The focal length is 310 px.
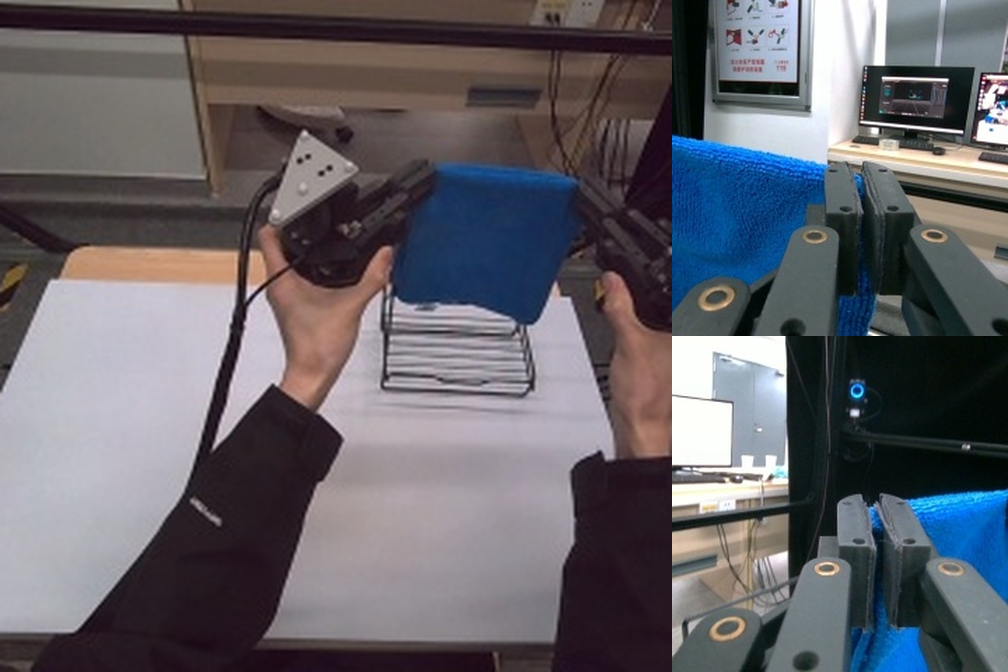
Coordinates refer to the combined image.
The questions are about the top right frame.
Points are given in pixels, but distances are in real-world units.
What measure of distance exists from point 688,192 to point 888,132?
184.9 cm

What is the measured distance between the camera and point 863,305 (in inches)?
3.66

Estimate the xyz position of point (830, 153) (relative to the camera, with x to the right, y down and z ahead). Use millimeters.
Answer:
(-47, -74, 1530)

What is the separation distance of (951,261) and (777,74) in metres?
1.60

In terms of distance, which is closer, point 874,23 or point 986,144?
point 986,144

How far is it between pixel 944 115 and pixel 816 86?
28.29 inches

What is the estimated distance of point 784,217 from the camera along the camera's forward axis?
12.8cm

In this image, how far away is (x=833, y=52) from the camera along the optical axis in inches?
56.48

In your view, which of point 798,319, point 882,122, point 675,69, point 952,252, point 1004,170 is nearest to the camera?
point 798,319

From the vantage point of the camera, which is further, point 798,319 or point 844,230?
point 844,230

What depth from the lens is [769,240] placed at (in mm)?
137

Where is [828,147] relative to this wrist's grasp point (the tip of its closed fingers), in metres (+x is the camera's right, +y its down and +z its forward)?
(-0.066, -0.109, 1.423)

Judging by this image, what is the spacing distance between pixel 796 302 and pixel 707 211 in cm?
12.8

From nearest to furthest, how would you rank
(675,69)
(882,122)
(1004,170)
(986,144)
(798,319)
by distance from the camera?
1. (798,319)
2. (1004,170)
3. (675,69)
4. (986,144)
5. (882,122)

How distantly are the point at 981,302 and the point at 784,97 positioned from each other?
1571 millimetres

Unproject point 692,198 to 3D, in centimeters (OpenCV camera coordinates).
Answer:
(-8.0, 1.6, 16.0)

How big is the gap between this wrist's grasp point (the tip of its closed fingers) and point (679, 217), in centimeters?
10.9

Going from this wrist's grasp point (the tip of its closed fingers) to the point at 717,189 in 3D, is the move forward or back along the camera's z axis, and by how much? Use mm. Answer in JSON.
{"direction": "forward", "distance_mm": 37}

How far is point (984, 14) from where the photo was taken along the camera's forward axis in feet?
5.50

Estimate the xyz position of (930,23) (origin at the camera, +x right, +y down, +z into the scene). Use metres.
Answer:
(0.532, -0.858, 1.813)

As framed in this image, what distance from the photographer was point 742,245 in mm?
147

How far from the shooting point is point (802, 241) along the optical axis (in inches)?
2.56

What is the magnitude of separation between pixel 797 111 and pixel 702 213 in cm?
143.7

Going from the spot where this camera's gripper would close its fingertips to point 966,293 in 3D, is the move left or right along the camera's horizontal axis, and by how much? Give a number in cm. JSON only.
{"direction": "right", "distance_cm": 1.7}

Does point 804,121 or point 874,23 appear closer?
point 804,121

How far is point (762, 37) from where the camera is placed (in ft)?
5.04

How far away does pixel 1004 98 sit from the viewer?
150.5 centimetres
